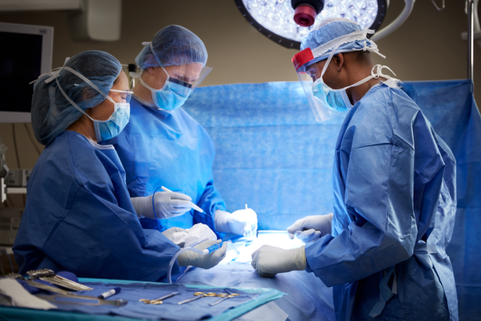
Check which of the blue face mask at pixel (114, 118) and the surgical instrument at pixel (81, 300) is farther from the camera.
The blue face mask is deeper.

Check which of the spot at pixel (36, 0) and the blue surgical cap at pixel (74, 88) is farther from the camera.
The spot at pixel (36, 0) is deeper.

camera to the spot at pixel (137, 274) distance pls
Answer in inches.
Estimated at 57.2 in.

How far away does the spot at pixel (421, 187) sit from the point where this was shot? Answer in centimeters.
Approximately 142.0 cm.

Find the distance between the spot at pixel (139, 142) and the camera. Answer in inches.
It's about 74.7 in away.

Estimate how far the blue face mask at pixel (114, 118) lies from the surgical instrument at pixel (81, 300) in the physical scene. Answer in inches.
roughly 28.3 in

